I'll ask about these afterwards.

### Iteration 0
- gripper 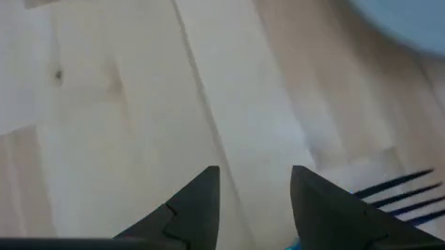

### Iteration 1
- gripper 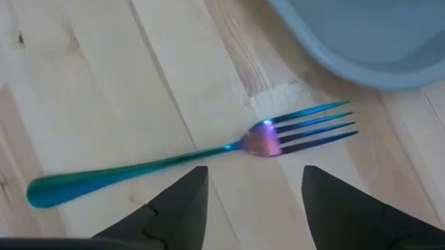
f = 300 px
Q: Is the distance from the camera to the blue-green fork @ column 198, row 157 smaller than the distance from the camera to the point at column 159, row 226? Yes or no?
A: no
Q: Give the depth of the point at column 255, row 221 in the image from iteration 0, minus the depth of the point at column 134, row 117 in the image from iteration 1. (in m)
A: -0.042 m
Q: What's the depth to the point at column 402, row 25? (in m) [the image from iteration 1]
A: 0.200 m
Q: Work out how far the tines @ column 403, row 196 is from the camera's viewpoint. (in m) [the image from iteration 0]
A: 0.152 m
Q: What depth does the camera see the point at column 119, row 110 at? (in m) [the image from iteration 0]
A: 0.167 m
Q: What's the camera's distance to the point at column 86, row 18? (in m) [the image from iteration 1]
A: 0.199 m
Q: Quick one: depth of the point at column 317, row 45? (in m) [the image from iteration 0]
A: 0.172 m
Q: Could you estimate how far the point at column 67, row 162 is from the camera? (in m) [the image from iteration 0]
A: 0.161 m
